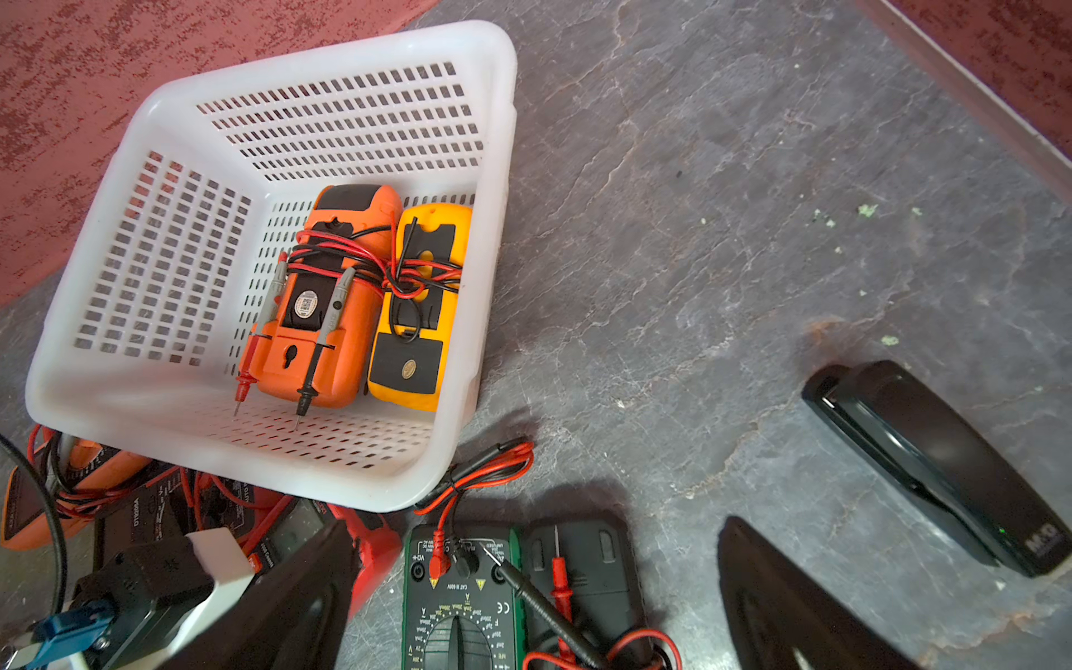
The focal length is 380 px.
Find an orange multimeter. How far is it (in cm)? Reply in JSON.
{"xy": [355, 210], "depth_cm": 29.1}
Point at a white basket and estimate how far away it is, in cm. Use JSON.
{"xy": [392, 110], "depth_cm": 27.6}
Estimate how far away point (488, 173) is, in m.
0.195
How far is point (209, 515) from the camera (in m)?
0.275
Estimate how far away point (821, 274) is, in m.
0.239
